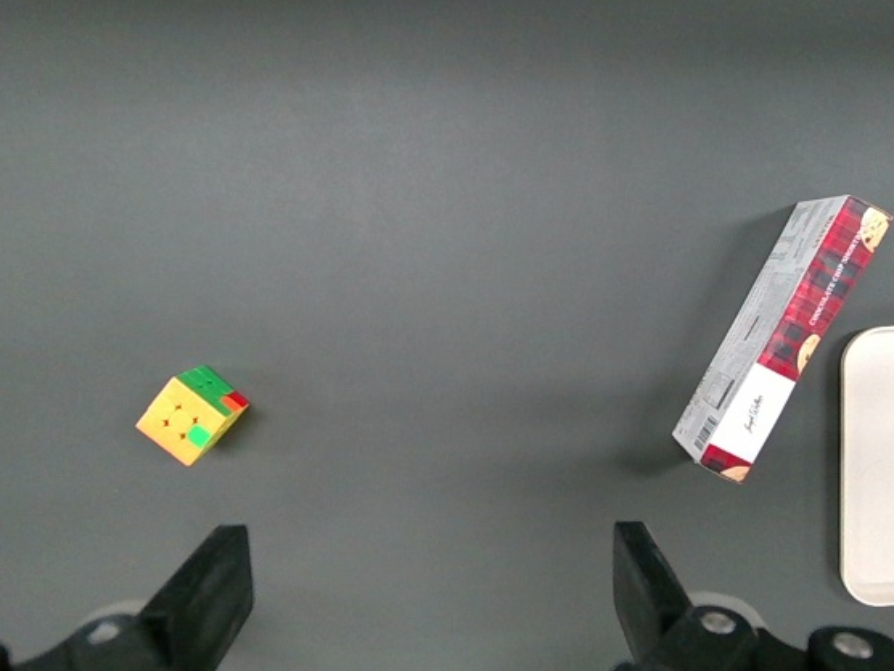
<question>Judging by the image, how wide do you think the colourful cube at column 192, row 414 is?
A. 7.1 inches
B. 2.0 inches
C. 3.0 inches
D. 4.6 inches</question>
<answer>C</answer>
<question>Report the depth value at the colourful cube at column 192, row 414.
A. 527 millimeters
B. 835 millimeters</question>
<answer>A</answer>
